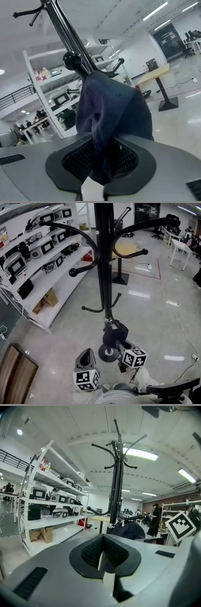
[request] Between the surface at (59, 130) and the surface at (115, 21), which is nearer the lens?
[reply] The surface at (59, 130), it seems.
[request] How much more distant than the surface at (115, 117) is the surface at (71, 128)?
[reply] by 3.9 feet
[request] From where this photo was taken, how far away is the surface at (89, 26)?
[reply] It's roughly 7.2 feet from the lens.
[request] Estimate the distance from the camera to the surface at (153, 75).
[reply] Depth: 4.5 feet.
